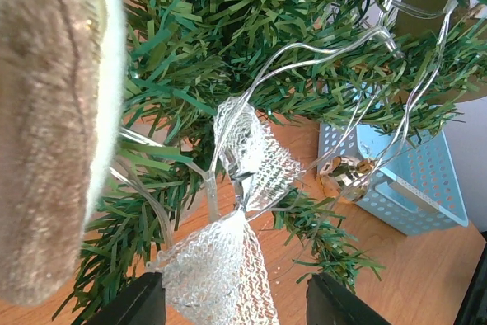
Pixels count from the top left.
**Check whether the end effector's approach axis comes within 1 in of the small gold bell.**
no

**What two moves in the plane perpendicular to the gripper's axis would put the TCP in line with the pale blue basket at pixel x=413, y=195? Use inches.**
9 to the right / 5 down

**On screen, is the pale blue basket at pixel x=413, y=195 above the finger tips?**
yes

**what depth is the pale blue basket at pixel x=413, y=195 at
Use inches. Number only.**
16

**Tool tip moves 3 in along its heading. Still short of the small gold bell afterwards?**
yes

